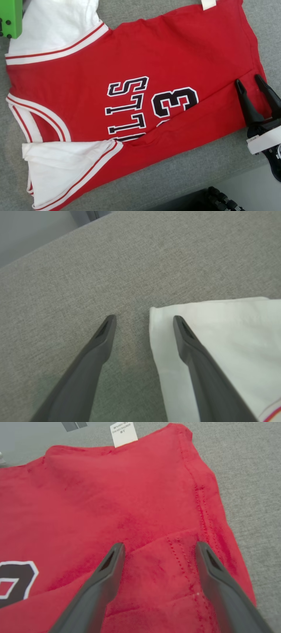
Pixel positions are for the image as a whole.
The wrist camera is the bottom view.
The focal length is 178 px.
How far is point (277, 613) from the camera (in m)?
0.089
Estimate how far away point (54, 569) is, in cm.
12.7
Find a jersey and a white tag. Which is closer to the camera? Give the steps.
Jersey: pixel (102, 494), depth ≈ 14.5 cm
White tag: pixel (124, 431), depth ≈ 19.2 cm
Depths: 14.5 < 19.2
Closer: jersey
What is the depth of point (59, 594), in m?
0.108
